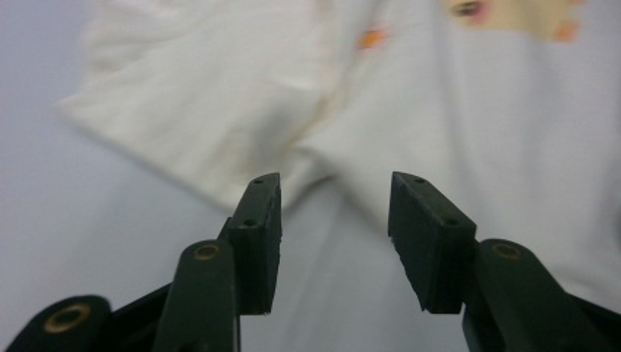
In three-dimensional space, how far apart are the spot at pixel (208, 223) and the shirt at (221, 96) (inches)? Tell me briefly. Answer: My estimate is 3.0 inches.
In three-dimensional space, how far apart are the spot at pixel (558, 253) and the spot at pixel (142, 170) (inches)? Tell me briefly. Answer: My estimate is 8.7 inches.
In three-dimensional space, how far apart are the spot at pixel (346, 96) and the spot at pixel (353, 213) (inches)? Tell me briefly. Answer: My estimate is 2.8 inches.
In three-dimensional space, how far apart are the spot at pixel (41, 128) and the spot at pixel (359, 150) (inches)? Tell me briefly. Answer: My estimate is 7.4 inches.
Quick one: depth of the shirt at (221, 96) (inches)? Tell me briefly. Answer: 7.5 inches.
